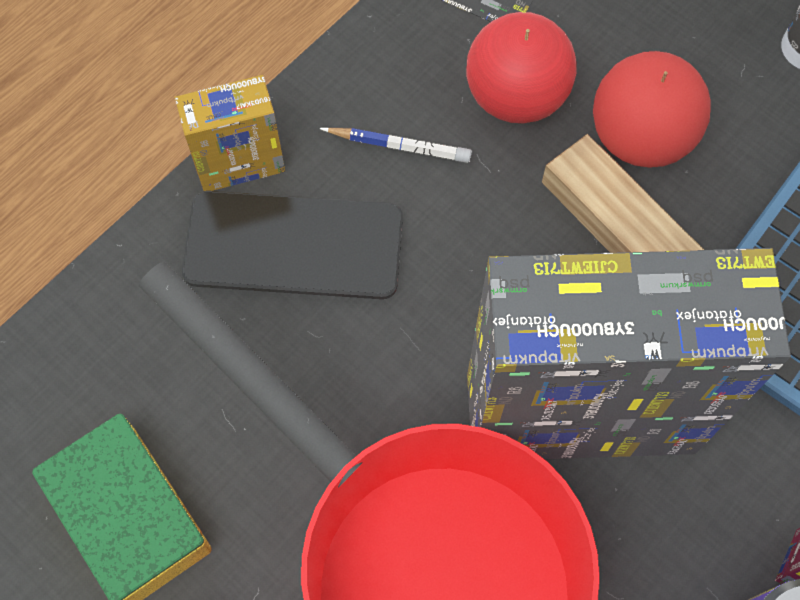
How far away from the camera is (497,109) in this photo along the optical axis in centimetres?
83.2

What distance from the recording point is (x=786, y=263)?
32.00 inches

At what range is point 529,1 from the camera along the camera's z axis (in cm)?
91.2

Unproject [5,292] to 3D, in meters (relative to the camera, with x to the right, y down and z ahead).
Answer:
(-0.524, -0.010, 1.523)

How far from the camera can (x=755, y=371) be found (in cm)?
60.8

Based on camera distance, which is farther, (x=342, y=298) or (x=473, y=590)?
(x=342, y=298)

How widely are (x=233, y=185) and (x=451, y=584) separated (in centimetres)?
33.0

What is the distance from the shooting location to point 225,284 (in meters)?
0.814

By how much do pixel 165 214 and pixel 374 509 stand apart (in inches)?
10.55

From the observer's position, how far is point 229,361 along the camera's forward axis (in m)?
0.684

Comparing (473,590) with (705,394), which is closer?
(705,394)

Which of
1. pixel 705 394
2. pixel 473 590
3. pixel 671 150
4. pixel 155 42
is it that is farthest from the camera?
pixel 155 42

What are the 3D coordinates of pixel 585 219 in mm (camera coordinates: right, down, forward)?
(134, -58, 830)

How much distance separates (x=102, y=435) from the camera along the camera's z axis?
0.741m

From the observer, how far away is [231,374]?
26.99 inches

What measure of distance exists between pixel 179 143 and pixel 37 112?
0.211 meters

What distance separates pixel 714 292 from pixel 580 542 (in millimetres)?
180
